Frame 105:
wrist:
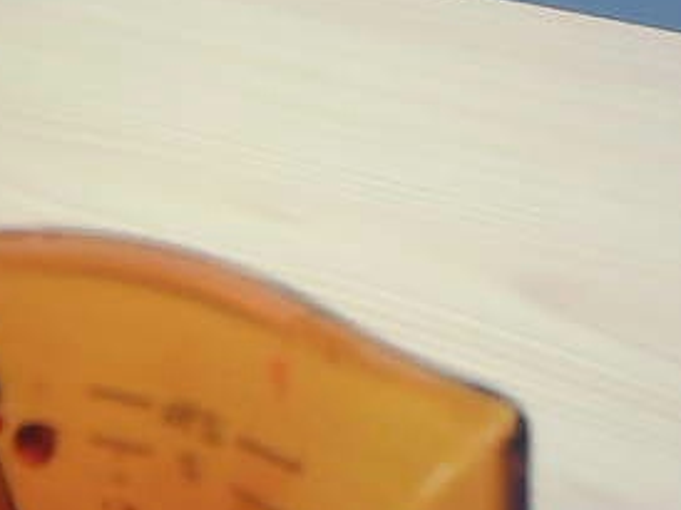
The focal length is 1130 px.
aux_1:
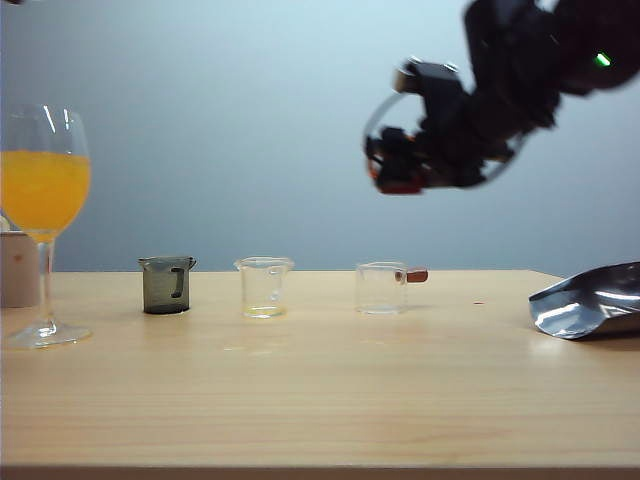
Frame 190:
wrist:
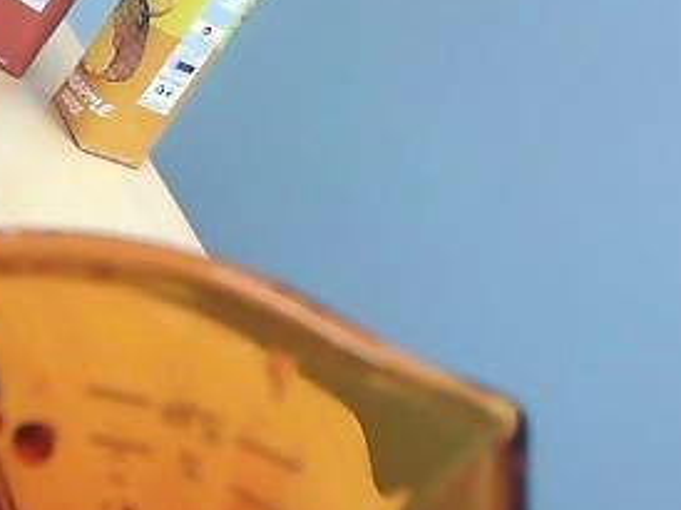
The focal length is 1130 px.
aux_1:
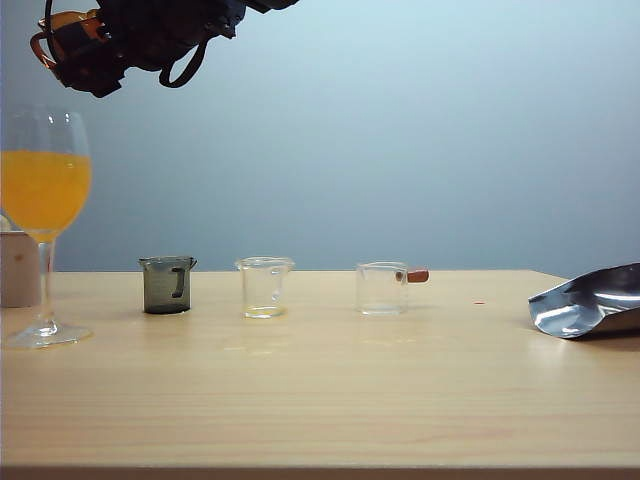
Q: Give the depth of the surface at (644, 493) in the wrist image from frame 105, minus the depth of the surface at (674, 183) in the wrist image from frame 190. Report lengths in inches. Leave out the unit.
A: -56.7
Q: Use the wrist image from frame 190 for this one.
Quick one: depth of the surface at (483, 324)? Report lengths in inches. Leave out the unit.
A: 74.4
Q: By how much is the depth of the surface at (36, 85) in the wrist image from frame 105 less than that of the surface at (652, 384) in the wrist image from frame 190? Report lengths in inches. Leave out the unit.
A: 47.2
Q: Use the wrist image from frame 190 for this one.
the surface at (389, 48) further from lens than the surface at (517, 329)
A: Yep
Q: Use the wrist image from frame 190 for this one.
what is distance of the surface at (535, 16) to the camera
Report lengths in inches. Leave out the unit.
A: 81.5
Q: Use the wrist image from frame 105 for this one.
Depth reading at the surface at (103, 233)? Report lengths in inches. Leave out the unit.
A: 15.5
